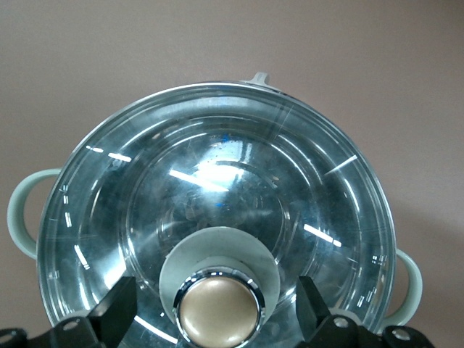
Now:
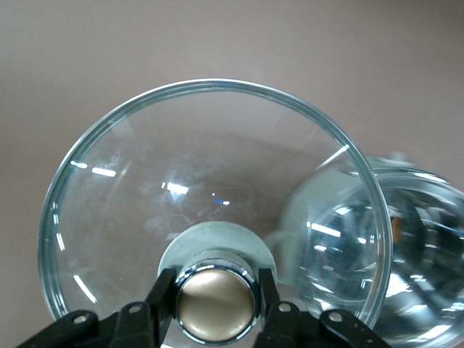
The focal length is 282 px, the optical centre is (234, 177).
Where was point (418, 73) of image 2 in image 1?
[313, 13]
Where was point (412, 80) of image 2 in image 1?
[305, 20]
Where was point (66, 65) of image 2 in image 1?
out of view
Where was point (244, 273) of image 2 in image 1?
moved
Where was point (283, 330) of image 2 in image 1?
on the gripper
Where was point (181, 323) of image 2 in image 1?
moved
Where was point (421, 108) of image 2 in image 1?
[315, 60]
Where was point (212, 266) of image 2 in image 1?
moved
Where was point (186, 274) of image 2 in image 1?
moved
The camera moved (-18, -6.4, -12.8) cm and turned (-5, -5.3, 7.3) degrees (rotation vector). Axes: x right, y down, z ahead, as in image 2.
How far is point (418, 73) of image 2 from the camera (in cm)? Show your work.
Match in image 1: (313, 13)
Lens distortion: small
With the camera's turn undone = (313, 13) rotated by (5, 5.3, -7.3) degrees = (322, -39)
Parallax in y = -39 - 73 = -112 px
Pixels from centre = -39 - 177 = -216 px
Depth = (focal length * move down - pixels from centre * move ahead) / parallax = (282 * (-6.4) - (-216) * (-12.8)) / (-112) = (-1804.8 - 2764.8) / (-112) = -4569.6 / (-112) = 40.8 cm
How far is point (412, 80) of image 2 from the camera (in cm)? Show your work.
Match in image 1: (305, 20)
Lens distortion: small
With the camera's turn undone = (305, 20) rotated by (5, 5.3, -7.3) degrees = (314, -29)
Parallax in y = -29 - 80 = -109 px
Pixels from centre = -29 - 177 = -206 px
Depth = (focal length * move down - pixels from centre * move ahead) / parallax = (282 * (-6.4) - (-206) * (-12.8)) / (-109) = (-1804.8 - 2636.8) / (-109) = -4441.6 / (-109) = 40.7 cm
